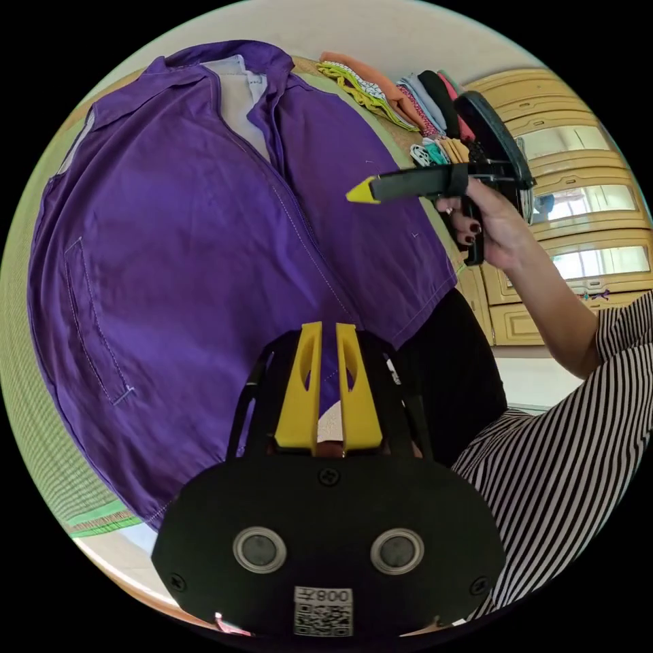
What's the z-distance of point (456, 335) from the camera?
Looks like 310 millimeters.

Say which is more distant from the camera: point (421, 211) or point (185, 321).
Point (421, 211), I'd say.

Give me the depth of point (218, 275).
The depth is 135 millimeters.

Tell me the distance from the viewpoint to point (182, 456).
Maybe 106 millimeters.

